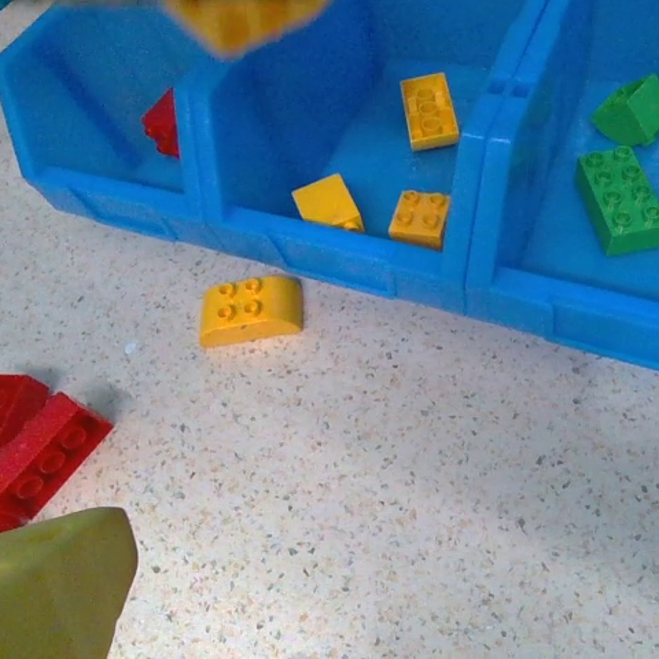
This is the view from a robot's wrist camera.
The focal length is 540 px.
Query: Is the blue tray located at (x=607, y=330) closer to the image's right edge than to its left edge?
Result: yes
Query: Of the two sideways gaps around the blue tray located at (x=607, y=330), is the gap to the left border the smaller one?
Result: no
